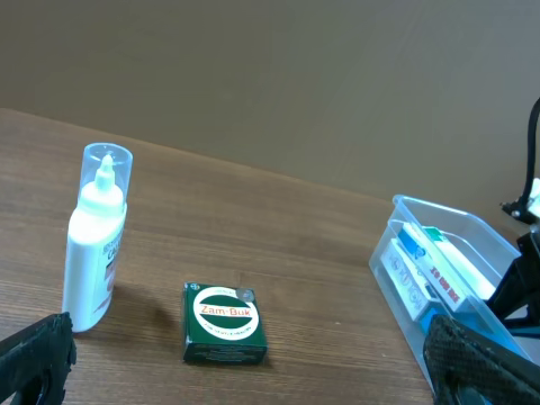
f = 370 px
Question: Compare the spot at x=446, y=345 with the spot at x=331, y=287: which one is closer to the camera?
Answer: spot at x=446, y=345

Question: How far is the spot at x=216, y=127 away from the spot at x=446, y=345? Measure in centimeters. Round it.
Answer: 55

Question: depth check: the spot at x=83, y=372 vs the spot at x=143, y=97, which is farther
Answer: spot at x=143, y=97

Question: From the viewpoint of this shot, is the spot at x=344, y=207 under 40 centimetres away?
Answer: no

